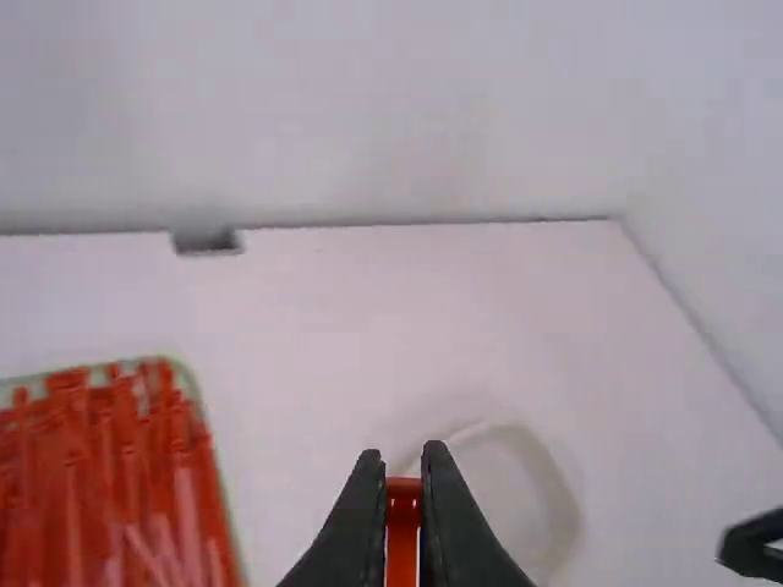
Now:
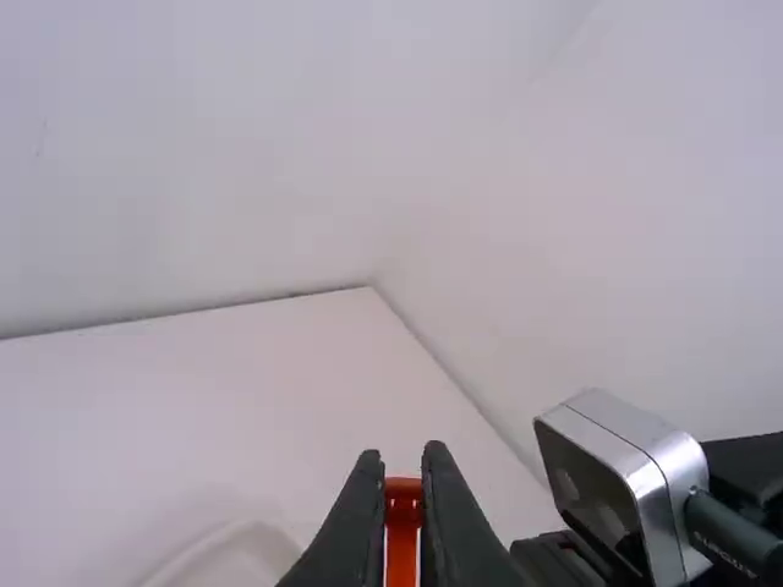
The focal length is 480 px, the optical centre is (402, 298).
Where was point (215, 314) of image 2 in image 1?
[476, 229]
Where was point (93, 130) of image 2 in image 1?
[430, 35]
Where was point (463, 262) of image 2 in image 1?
[742, 202]
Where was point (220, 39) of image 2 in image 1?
out of view
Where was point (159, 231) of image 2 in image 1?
[451, 141]
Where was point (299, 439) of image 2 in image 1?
[547, 359]
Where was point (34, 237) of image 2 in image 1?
[363, 139]
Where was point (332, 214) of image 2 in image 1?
[604, 136]
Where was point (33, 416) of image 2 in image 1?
[347, 292]
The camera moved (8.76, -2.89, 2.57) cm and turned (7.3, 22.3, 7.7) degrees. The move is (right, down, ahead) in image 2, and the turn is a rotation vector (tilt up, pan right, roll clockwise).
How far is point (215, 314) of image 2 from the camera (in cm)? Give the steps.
Same point in image 1: (476, 229)
Lens distortion: small
Corrected for the turn = (476, 229) rotated by (-7.3, -22.3, -7.7) degrees = (281, 294)
Disparity in x = 281 - 215 = 66 px
Pixels from centre = 281 - 402 = -121 px
Depth = (focal length * move right - pixels from centre * move ahead) / disparity = (480 * 8.76 - (-121) * 2.57) / 66 = (4204.8 - (-310.97)) / 66 = 4515.77 / 66 = 68.4 cm
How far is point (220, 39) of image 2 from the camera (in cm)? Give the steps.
Same point in image 1: out of view, so can't triangulate
Depth: about 41.1 cm
